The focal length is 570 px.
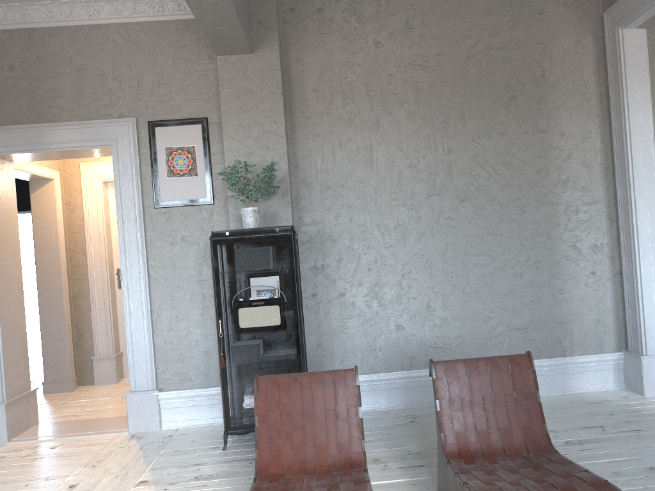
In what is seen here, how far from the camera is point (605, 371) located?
4.52 metres

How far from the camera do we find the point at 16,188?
29.2ft

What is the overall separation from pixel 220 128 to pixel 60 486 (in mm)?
2652

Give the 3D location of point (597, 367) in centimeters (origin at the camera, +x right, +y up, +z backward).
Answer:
(195, -97, -450)

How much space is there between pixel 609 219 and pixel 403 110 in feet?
6.12

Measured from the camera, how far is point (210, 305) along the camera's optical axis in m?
4.39

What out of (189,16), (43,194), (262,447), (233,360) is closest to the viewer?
(262,447)

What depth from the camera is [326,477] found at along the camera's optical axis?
2.46 meters

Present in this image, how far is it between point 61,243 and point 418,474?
454 cm

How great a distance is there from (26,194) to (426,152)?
7.23m

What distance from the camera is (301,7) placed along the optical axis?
4.42 m

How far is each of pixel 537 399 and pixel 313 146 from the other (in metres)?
2.58

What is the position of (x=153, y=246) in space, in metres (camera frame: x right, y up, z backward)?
(-1.53, -0.01, -4.37)

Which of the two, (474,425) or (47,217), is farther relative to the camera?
(47,217)

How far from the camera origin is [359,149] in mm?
4445

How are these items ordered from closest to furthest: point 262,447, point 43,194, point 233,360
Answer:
1. point 262,447
2. point 233,360
3. point 43,194

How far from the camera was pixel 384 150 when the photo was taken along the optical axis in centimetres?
445

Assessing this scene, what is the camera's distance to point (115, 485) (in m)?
3.33

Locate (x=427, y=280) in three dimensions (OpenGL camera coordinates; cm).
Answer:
(60, -27, -447)

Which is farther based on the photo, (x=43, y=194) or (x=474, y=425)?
(x=43, y=194)

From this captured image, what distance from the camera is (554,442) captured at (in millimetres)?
3473

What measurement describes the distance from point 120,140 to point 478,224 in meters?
2.85

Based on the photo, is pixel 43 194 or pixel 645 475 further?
pixel 43 194
